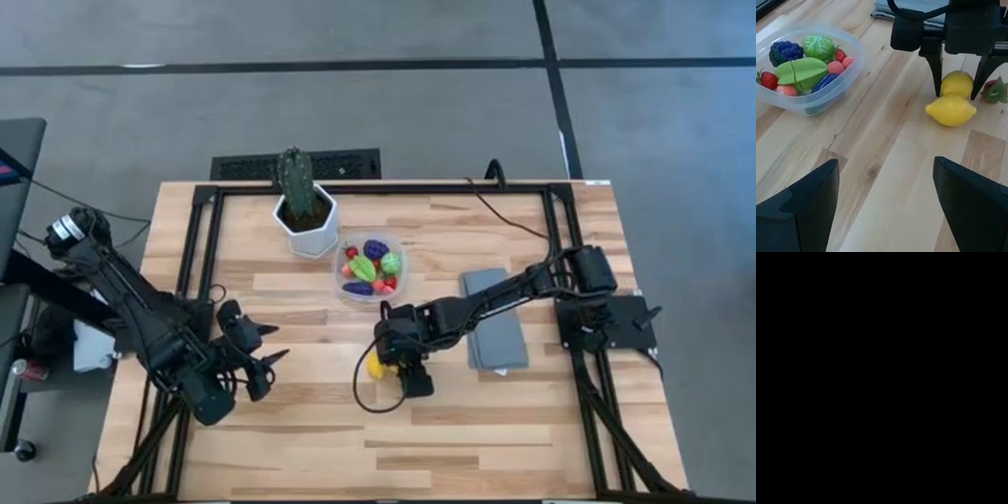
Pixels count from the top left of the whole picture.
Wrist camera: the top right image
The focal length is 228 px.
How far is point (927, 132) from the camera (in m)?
0.315
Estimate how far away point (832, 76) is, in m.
0.344
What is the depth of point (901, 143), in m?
0.307
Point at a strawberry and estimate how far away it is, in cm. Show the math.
Position in the image: (996, 90)
Edges: (993, 104), (998, 78)
Size in pixels = √((998 - 993)² + (104 - 78)²) = 26 px
Real size ≈ 3.9 cm
Depth = focal length × real size / size in pixels = 228 × 3.9 / 26 = 34.2 cm
